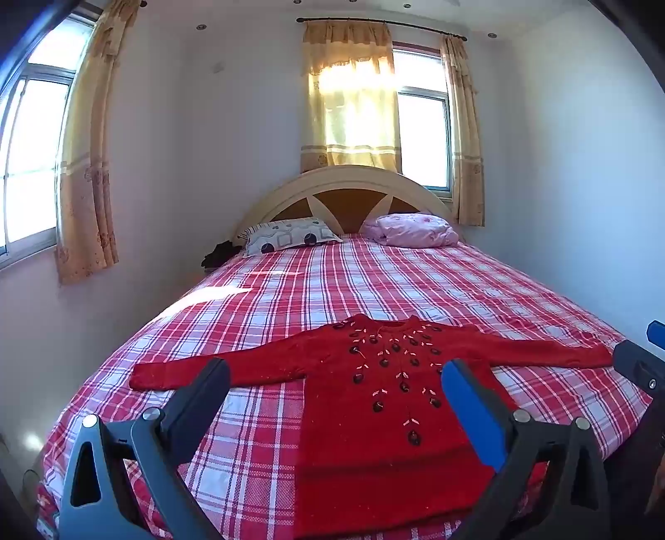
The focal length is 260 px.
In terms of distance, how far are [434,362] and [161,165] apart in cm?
219.0

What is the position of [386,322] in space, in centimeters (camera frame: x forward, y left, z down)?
(63.8, -13.1, 9.3)

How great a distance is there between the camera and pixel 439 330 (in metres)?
0.60

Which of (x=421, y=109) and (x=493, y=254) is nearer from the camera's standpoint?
(x=421, y=109)

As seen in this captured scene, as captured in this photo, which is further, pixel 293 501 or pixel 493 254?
pixel 493 254

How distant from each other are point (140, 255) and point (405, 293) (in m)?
1.70

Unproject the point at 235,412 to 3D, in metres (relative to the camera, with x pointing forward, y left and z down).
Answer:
(0.370, 0.167, 0.214)

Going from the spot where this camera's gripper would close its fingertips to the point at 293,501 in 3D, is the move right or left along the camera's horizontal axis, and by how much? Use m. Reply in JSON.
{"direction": "left", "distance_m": 0.051}

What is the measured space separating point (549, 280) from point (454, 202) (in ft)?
3.49

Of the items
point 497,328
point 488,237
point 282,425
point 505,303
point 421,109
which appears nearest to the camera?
point 282,425

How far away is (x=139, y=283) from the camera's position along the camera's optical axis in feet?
4.54

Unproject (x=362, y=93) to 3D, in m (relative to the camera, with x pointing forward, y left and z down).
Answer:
(1.608, -0.217, -1.540)

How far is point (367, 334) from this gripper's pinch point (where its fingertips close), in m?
0.48

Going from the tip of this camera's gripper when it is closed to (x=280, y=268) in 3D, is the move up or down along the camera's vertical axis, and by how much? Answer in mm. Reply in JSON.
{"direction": "up", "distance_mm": 116}

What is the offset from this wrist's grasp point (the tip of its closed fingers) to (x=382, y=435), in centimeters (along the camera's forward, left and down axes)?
(19.1, -7.0, 18.2)

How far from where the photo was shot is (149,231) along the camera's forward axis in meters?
1.48

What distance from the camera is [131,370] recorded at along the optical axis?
1.393 ft

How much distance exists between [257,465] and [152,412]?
0.30 metres

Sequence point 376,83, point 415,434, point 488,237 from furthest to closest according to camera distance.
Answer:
1. point 488,237
2. point 376,83
3. point 415,434

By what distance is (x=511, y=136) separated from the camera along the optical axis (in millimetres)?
1692

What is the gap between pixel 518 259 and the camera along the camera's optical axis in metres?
1.97

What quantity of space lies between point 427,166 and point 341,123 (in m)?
0.82

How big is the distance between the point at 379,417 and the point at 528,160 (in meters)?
2.46

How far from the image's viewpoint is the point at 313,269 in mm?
1129

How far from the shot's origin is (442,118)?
1774mm

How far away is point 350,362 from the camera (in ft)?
1.64
